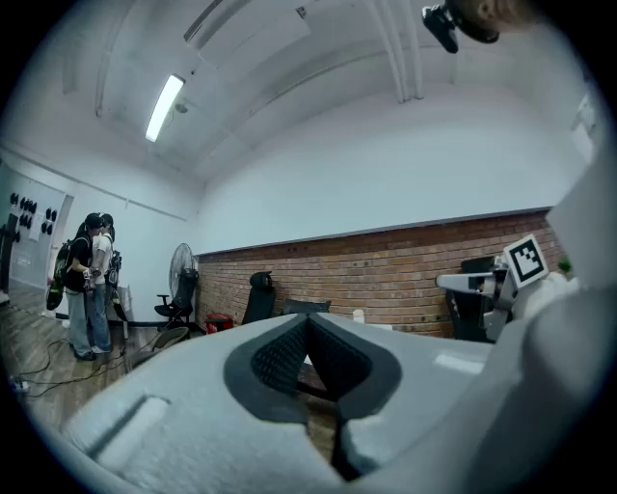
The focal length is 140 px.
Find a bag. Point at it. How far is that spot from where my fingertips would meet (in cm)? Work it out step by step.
Where the fingertips would meet: at (318, 311), depth ≈ 11.0 cm
Bag: at (307, 308), depth ≈ 86.0 cm
Ahead = object depth - fingertip depth = 86.0 - 11.0 = 75.0 cm
Right of the fingertips ≈ -1.5 cm
Down from the fingertips ≈ 34.1 cm
Total distance = √(ahead² + right² + down²) = √(75.0² + (-1.5)² + 34.1²) = 82.4 cm
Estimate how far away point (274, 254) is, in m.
1.52
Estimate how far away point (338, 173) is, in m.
1.16
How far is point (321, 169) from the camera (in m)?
1.27
